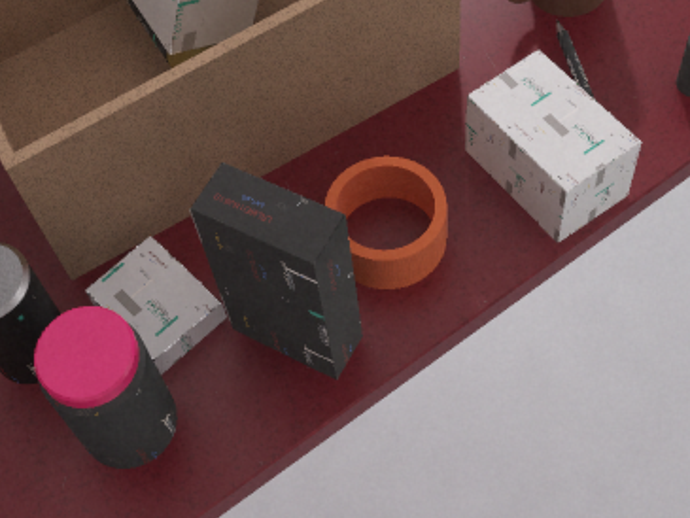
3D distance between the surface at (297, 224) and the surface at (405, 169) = 19.9 centimeters
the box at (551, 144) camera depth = 88.6 centimeters
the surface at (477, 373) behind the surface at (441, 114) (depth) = 83.8 centimeters
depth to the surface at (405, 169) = 92.0 centimeters
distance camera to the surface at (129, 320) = 89.5 centimeters
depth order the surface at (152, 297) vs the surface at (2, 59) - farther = The surface at (2, 59)
